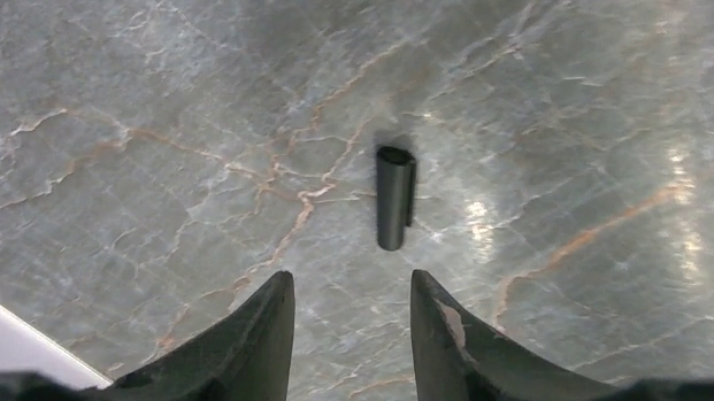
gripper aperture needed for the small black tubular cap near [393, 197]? 1.4 centimeters.
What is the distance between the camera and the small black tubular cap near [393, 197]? 17.1 centimeters.
